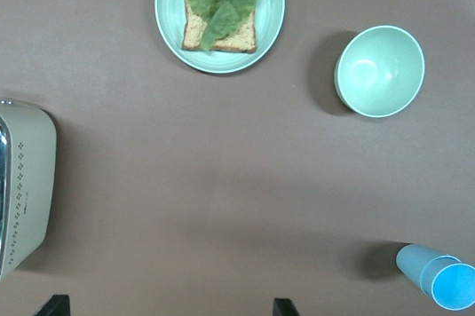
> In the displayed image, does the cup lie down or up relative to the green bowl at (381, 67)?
Down
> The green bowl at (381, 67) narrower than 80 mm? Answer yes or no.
No
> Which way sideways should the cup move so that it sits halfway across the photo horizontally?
Left
